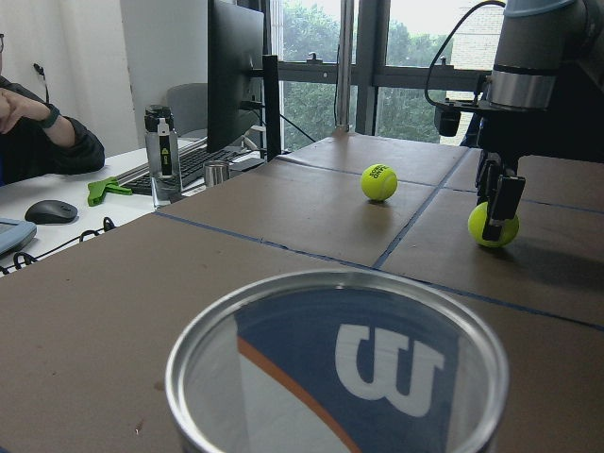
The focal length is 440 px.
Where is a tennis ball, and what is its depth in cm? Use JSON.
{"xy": [378, 178], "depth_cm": 78.2}
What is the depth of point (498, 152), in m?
0.553
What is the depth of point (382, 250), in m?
0.631
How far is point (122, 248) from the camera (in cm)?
62.2
